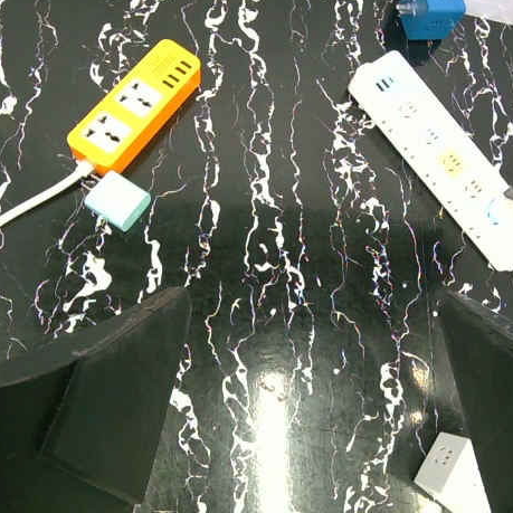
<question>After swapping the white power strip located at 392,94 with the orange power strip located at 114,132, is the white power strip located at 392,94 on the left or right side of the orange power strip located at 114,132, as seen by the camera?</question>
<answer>Left.</answer>
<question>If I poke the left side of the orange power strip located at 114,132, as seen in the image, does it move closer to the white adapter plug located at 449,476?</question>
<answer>Yes.</answer>
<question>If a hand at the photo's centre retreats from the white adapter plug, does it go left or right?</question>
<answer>Left.</answer>
